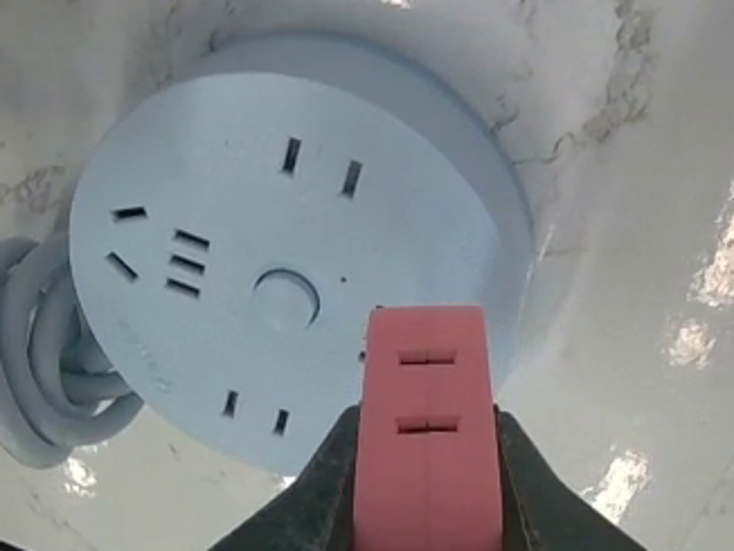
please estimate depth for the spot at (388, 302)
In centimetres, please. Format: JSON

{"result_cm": 18.6}

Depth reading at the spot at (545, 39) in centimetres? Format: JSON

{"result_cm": 17.7}

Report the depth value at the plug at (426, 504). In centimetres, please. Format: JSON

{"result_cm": 9.4}

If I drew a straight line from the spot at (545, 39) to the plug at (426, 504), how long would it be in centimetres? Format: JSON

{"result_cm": 11.4}

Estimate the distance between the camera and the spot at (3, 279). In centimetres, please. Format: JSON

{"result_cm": 20.9}

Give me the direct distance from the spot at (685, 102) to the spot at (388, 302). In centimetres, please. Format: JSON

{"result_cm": 7.3}

